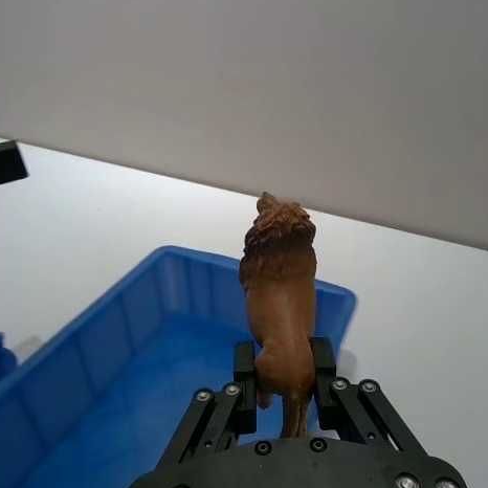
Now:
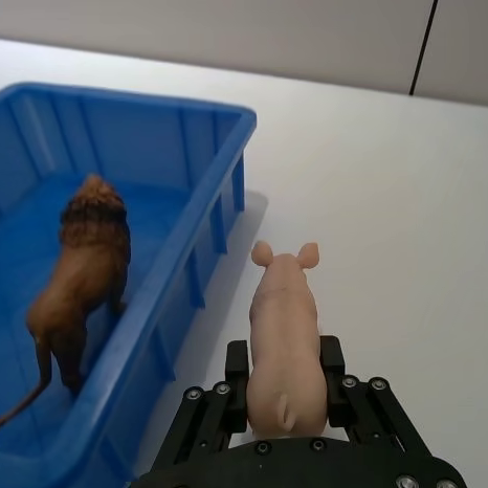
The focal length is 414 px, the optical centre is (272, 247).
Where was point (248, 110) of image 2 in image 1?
[351, 293]
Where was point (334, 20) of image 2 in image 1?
[423, 182]
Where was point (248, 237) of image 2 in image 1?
hidden
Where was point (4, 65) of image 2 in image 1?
[138, 196]
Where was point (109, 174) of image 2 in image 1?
[221, 320]
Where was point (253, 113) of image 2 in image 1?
[355, 296]
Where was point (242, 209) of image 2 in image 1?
hidden
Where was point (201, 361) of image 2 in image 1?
out of view
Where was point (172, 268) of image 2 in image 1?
hidden
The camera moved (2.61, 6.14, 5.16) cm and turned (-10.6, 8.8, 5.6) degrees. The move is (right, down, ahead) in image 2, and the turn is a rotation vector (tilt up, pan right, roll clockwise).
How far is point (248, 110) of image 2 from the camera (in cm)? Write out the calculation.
In image 1: (351, 293)
Lens distortion: small
With the camera's turn undone = (351, 293) rotated by (10.6, -8.8, -5.6) degrees = (287, 211)
Shift in y = 211 - 110 = 101 px
Pixels from centre = 211 - 247 = -36 px
Depth = (focal length * move down - pixels from centre * move ahead) / shift = (414 * 6.14 - (-36) * 5.16) / 101 = (2541.96 - (-185.76)) / 101 = 2727.72 / 101 = 27.0 cm
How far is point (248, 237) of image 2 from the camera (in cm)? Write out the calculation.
In image 1: hidden, so can't triangulate
Depth by eye ≈ 29.0 cm
